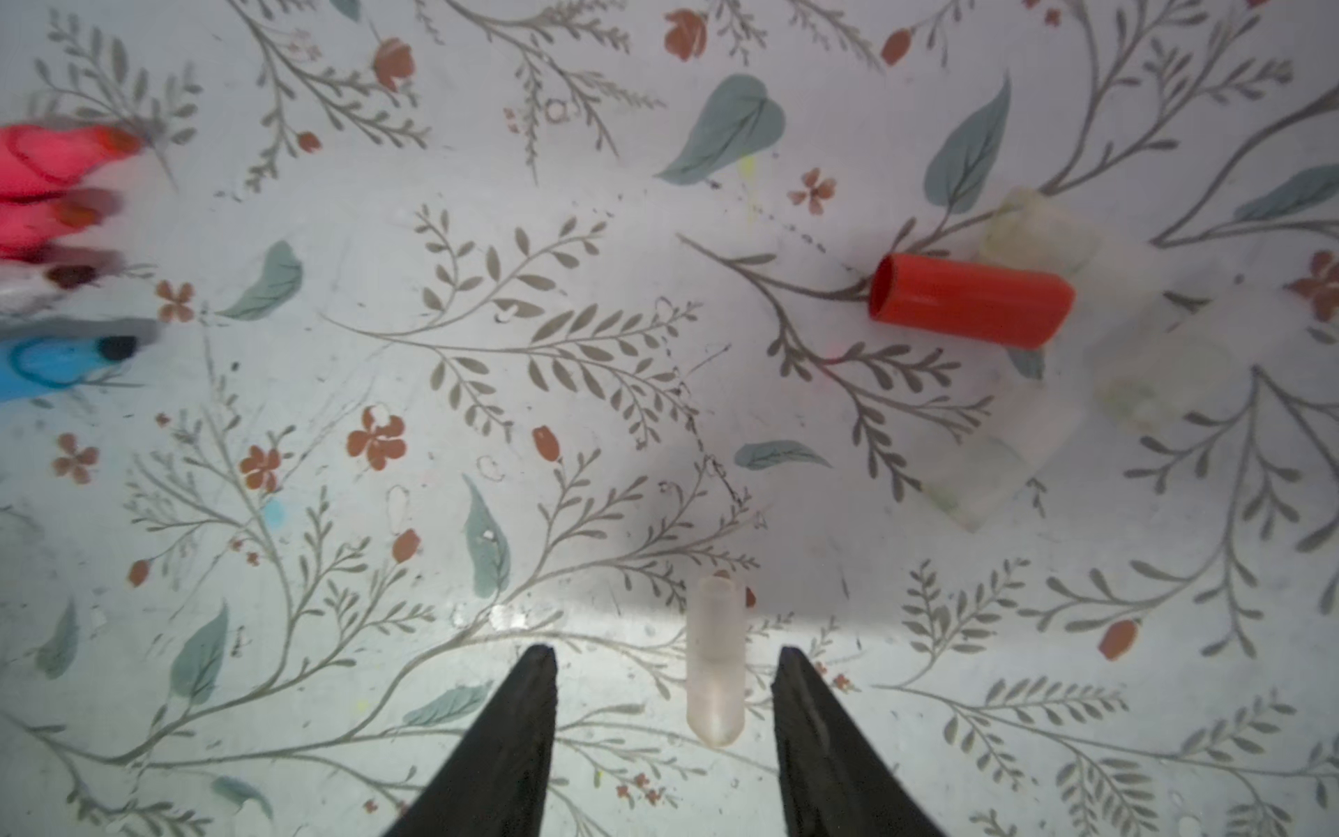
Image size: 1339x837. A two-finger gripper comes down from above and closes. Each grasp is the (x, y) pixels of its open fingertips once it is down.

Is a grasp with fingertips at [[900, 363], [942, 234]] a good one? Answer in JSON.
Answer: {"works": true}

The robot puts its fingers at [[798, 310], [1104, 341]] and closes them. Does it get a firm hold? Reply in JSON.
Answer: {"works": true}

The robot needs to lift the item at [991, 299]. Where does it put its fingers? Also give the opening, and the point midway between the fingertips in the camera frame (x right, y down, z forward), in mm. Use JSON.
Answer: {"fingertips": [[934, 385], [969, 222]], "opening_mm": 38, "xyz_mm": [70, -24, 115]}

